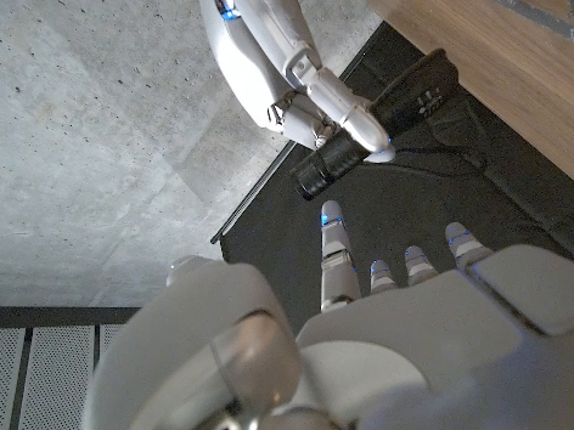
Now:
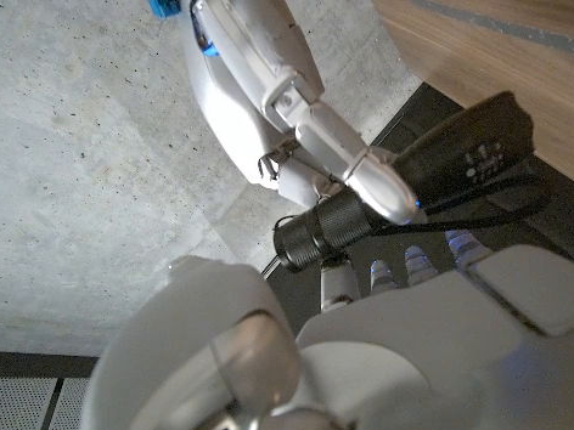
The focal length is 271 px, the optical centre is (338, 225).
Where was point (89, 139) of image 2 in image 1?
[23, 70]
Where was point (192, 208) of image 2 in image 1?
[151, 151]
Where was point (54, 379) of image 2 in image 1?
[21, 329]
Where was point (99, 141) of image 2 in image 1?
[35, 74]
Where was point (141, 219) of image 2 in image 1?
[96, 163]
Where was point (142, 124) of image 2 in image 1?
[85, 55]
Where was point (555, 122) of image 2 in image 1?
[486, 64]
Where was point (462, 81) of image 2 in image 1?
[416, 22]
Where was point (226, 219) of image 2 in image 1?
[189, 163]
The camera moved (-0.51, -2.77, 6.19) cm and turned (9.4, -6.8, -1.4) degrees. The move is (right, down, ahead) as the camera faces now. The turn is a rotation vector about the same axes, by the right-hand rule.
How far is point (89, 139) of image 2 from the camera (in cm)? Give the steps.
Same point in image 1: (23, 70)
Lens distortion: small, but non-square pixels can throw off triangulation
Depth by eye ≈ 63.4 cm
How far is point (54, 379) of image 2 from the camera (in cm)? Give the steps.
Same point in image 1: (21, 329)
Lens distortion: small, but non-square pixels can throw off triangulation
Depth by eye ≈ 98.4 cm
